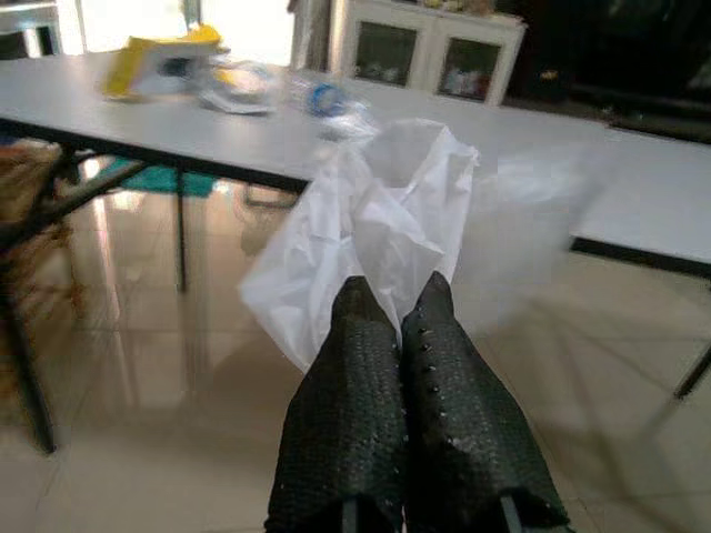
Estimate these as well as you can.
- What's the depth to the surface at 396,263?
- About 3.5 inches
- Tell me the distance between the camera and the crumpled white plastic bag located at 378,222.
- About 3.9 inches
- Which is the more distant of the surface at 628,251 and the surface at 257,123?
- The surface at 257,123
- Which of the surface at 646,502 and the surface at 127,42 is the camera farther from?
- The surface at 646,502
- Can you estimate how far the surface at 396,263 is from the crumpled white plastic bag located at 378,222?
- About 0.5 inches
- Quick one: depth of the surface at 592,509?
- About 35.1 inches
- How far does the camera sit from the surface at 387,170?
- About 5.3 inches
